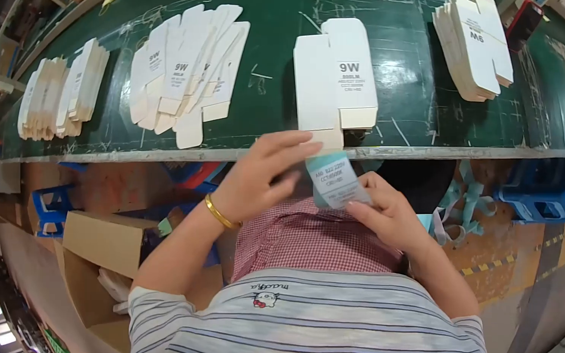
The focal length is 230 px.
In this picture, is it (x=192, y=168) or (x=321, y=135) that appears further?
(x=192, y=168)

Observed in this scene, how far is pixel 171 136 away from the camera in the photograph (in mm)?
421

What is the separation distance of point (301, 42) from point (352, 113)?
5.74 inches

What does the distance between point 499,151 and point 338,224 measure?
14.96 inches

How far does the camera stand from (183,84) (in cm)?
40.6

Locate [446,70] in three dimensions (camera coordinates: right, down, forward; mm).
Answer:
(322, -207, 342)

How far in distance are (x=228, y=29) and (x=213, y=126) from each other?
209 mm

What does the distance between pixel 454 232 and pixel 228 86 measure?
4.141 ft

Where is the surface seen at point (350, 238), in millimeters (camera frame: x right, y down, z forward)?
(100, 94, 330)

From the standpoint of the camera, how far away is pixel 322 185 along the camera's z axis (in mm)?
275

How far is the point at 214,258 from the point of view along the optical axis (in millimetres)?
1121

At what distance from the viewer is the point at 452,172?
1.529ft

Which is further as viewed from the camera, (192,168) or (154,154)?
(192,168)

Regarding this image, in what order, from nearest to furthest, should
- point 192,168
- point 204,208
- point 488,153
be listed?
point 204,208 < point 488,153 < point 192,168

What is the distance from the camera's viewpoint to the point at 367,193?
270 mm

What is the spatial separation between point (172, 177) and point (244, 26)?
0.507 metres

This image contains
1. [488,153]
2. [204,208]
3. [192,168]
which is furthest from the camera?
[192,168]

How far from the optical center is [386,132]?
1.198 feet

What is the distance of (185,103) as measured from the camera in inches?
16.17

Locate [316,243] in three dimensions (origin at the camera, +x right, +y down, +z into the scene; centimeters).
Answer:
(4.9, 10.0, 33.4)

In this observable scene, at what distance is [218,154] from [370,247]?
0.973 feet

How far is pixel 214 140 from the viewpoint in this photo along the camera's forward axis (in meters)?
0.407

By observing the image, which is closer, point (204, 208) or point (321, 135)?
point (204, 208)
